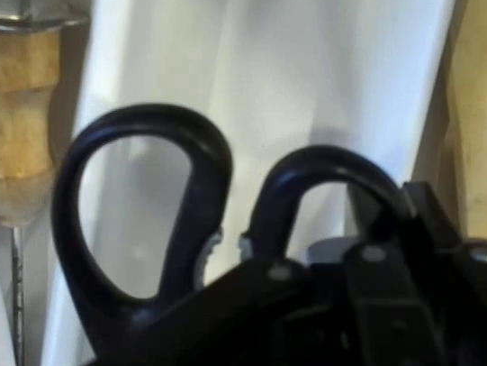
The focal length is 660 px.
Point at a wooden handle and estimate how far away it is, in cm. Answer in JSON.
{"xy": [6, 61], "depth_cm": 19.0}
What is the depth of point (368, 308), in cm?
10.2
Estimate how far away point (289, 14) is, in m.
0.229
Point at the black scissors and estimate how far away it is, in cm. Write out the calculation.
Pixel: (114, 314)
Opposite edges: (51, 204), (208, 249)
Size in pixels = √((208 − 51)² + (249 − 204)²) = 163 px
Actual size ≈ 4.1 cm
Depth = focal length × actual size ÷ size in pixels = 660 × 4.1 ÷ 163 = 16.6 cm
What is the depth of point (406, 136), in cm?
20.2
